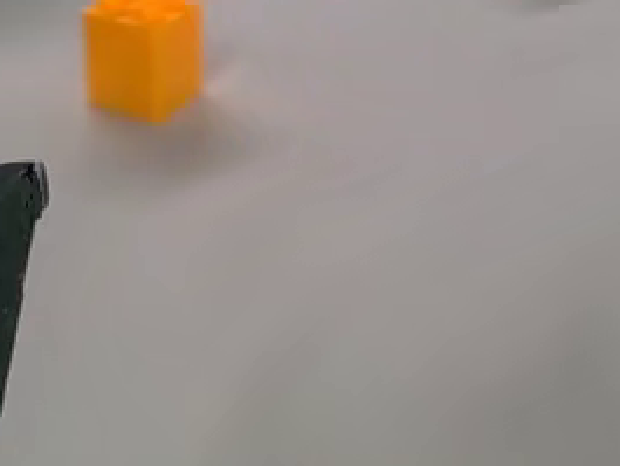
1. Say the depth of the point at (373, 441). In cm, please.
21 centimeters
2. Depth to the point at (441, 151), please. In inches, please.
12 inches
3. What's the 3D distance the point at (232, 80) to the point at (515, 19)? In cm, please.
15 centimeters
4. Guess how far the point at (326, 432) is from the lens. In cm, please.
22 centimeters
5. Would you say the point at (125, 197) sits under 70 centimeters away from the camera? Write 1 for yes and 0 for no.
1
